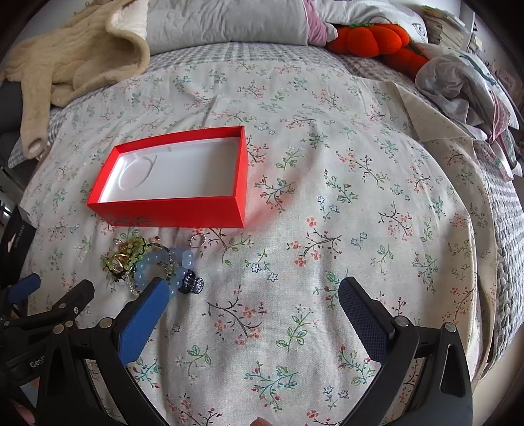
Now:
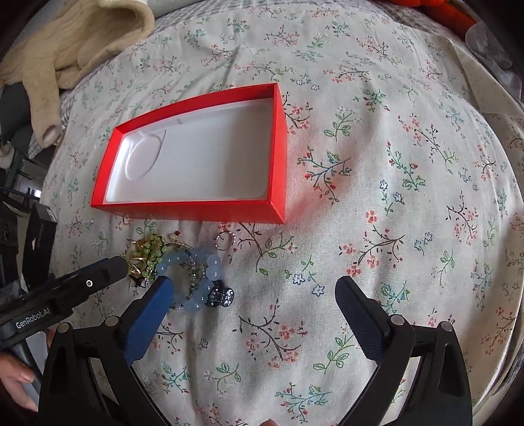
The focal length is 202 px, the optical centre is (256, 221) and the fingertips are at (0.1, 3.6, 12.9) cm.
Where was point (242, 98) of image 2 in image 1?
[217, 135]
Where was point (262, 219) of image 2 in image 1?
[227, 223]
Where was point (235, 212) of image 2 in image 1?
[207, 217]
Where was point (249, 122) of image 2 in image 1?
[221, 153]
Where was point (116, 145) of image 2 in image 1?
[113, 161]
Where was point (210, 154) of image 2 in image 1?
[191, 173]
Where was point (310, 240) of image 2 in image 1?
[264, 237]
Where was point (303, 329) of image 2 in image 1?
[263, 308]
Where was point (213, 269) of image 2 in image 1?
[188, 260]
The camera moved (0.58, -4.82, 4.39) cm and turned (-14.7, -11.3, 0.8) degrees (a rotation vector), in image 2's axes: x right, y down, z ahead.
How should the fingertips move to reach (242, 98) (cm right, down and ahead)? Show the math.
In image 1: (217, 135)
Lens distortion: too large to triangulate
Depth: about 13.5 cm
Right of the camera: about -1.1 cm
Down from the camera: about -9.5 cm
From the fingertips = (right, down, depth) - fingertips = (-1.1, -9.5, 13.5) - (0.1, 3.6, 12.9) = (-1.2, -13.1, 0.6) cm
Between the fingers? no
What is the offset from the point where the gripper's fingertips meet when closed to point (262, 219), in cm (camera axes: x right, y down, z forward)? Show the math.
In image 1: (227, 223)
Lens distortion: small
Without the rotation = (227, 223) rotated by (14.7, 11.3, -0.8) degrees = (267, 170)
Shift in y = 170 - 219 = -49 px
Pixels from centre = 170 - 221 = -51 px
Depth = (focal length * move down - pixels from centre * move ahead) / shift = (202 * (-4.82) - (-51) * 4.39) / (-49) = (-973.64 - (-223.89)) / (-49) = -749.75 / (-49) = 15.3 cm
Right of the camera = (x - centre x) * depth / focal length = (262 - 256) * 15.3 / 202 = 0.5 cm
Down from the camera = (y - centre y) * depth / focal length = (219 - 221) * 15.3 / 202 = -0.2 cm
From the fingertips = (right, down, depth) - fingertips = (0.5, -0.2, 15.3) - (0.1, 3.6, 12.9) = (0.4, -3.8, 2.4) cm
Between the fingers? no
